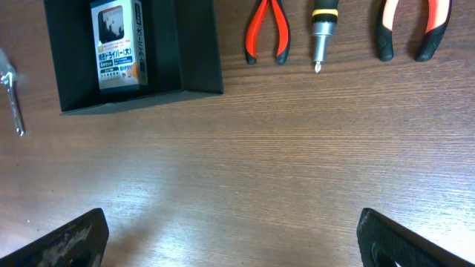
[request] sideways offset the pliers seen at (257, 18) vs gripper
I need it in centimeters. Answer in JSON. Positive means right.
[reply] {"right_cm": 2.4}
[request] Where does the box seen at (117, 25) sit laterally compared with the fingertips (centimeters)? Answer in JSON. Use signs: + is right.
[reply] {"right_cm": -16.5}
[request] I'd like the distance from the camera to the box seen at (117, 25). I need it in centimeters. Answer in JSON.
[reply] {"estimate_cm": 33.0}
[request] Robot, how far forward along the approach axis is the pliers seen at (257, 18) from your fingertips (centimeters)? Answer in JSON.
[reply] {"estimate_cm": 22.8}
